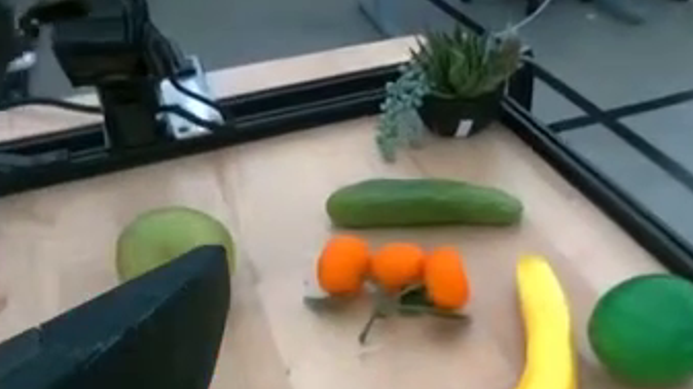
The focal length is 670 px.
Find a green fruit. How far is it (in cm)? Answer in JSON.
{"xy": [654, 336], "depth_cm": 39.5}
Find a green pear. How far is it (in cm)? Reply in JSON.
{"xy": [169, 231], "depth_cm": 45.9}
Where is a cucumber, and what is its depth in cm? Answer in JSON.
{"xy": [385, 202], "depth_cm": 55.0}
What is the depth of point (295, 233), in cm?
55.9
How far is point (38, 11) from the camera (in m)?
0.32
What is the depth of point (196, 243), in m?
0.46
